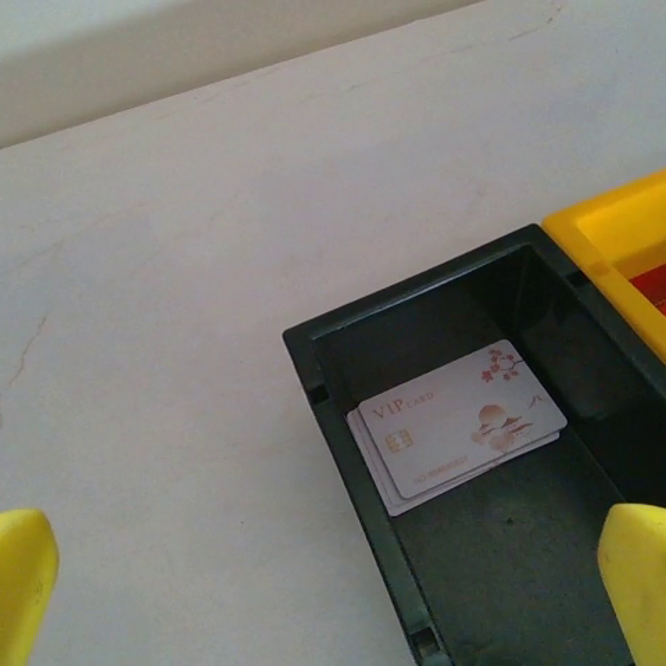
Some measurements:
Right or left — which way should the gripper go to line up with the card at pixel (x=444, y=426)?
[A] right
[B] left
A
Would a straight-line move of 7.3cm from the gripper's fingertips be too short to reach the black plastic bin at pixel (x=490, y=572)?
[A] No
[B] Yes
B
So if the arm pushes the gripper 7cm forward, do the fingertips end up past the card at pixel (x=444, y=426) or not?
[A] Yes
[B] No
B
